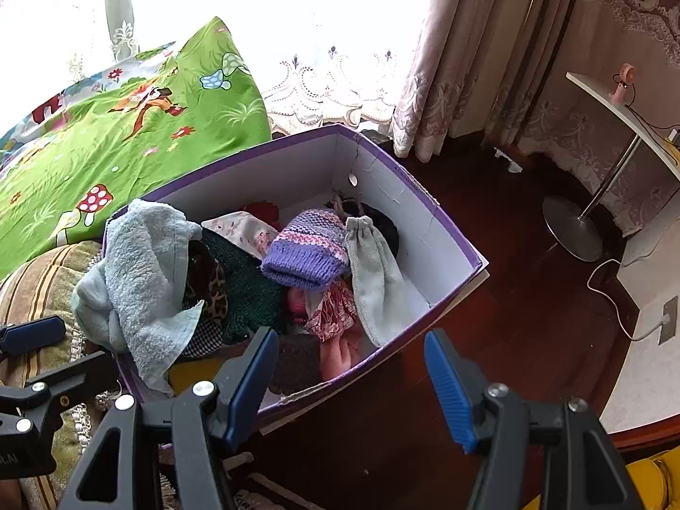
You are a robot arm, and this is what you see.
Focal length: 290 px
> If the pink patterned cloth at column 335, row 314 were picked up and set down at the metal stand at column 569, row 224, which way would it have moved across the image: left or right?
A. right
B. left
A
> Which way must the metal stand at column 569, row 224 move to reach the box at column 296, row 173, left or right?
A. right
B. left
B
> With the pink patterned cloth at column 335, row 314 as the reference, is the metal stand at column 569, row 224 down or up on screen?
A. down
B. up
B
